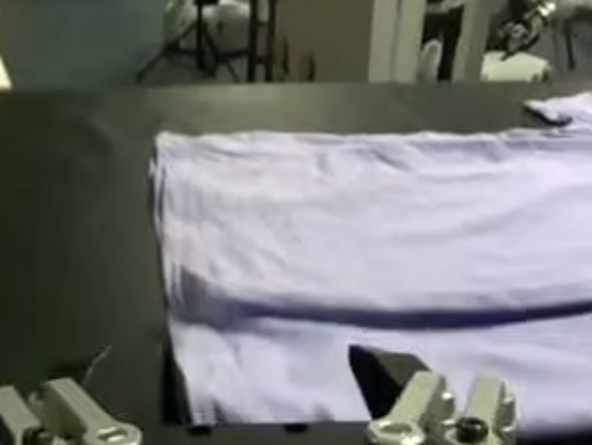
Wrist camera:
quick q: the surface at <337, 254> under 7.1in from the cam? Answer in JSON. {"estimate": false}
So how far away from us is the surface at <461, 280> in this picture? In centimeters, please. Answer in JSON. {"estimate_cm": 34.9}
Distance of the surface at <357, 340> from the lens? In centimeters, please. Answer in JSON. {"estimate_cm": 29.7}
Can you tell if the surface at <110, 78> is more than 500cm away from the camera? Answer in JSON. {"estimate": false}
